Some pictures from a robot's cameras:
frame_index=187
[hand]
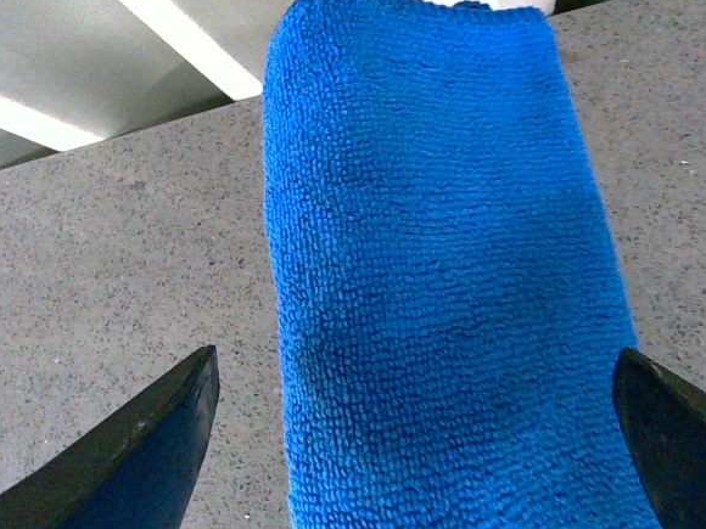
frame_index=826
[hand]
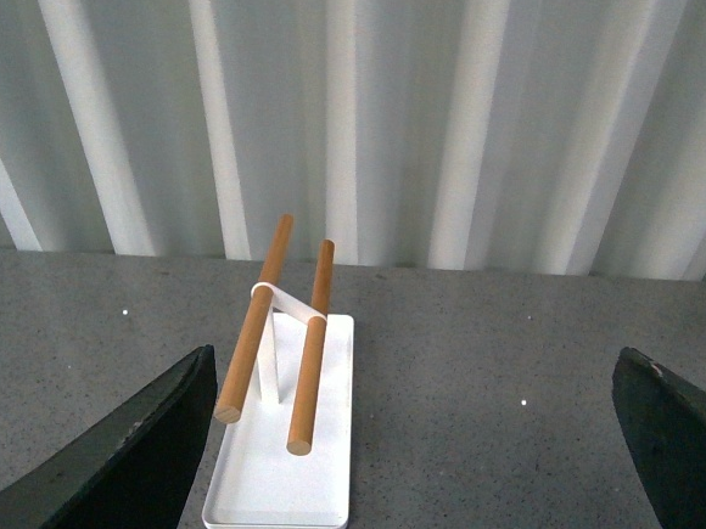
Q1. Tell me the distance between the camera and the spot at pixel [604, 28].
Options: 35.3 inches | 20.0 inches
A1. 20.0 inches

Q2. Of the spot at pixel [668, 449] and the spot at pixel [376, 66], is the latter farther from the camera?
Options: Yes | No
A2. Yes

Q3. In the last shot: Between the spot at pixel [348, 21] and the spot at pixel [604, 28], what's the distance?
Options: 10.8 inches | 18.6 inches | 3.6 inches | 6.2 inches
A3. 10.8 inches

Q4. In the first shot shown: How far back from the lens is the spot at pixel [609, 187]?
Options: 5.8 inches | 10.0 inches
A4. 10.0 inches

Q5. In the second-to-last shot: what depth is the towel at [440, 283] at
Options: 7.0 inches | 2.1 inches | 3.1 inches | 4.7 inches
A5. 4.7 inches

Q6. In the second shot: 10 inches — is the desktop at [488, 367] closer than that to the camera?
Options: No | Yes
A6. No

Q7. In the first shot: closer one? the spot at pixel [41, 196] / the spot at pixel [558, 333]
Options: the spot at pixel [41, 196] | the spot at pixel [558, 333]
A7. the spot at pixel [558, 333]

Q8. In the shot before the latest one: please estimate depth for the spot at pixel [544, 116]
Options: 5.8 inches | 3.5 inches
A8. 5.8 inches

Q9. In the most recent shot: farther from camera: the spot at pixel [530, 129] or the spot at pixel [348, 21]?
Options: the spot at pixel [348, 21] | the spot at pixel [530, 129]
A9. the spot at pixel [530, 129]

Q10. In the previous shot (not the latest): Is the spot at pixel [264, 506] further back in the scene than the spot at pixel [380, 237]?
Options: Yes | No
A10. Yes

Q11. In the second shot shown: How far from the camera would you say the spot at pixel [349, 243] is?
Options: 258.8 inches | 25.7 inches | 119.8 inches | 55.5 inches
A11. 25.7 inches

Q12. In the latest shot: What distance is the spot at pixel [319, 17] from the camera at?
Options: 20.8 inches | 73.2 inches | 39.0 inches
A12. 20.8 inches

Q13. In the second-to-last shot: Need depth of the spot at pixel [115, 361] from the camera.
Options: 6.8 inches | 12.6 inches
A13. 12.6 inches

